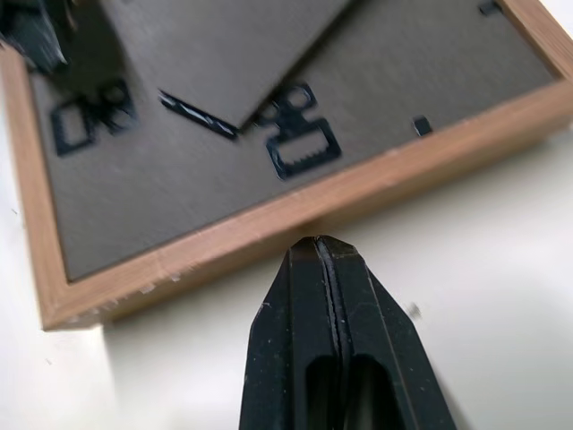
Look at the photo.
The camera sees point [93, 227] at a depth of 103 mm.
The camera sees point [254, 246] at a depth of 95 mm.
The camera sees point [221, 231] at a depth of 96 mm.
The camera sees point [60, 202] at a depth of 106 mm.
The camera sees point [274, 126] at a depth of 107 mm.
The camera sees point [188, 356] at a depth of 106 mm.
